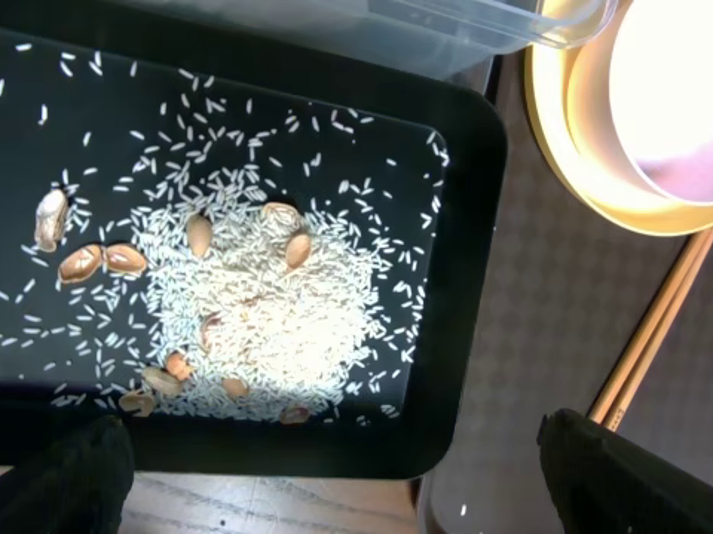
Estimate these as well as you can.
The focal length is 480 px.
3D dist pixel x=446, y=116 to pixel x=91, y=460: 0.215 m
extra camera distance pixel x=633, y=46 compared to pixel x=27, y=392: 0.069 m
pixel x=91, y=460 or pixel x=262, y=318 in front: pixel x=91, y=460
